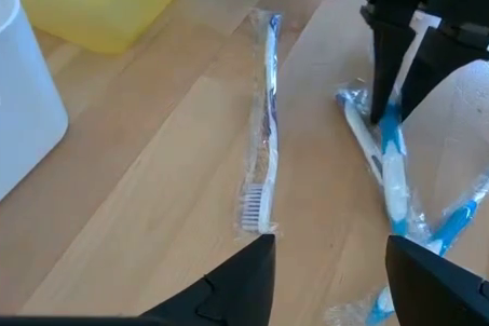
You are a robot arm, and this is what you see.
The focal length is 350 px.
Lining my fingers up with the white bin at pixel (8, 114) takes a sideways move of 14.8 cm left.
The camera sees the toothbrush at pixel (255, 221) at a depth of 20.8 cm.
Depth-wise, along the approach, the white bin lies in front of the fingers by 6.9 cm.
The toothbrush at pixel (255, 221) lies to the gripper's left.
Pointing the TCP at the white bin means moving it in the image up.
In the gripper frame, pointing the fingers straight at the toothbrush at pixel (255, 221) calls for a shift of 3.6 cm left and 3.4 cm down.
